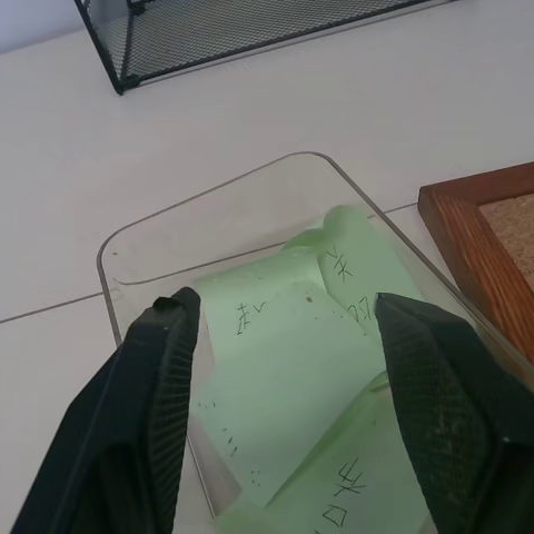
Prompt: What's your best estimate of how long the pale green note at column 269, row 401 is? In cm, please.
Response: 7.5

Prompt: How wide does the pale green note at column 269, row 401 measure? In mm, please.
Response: 48

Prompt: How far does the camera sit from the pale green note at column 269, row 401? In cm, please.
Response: 16.8

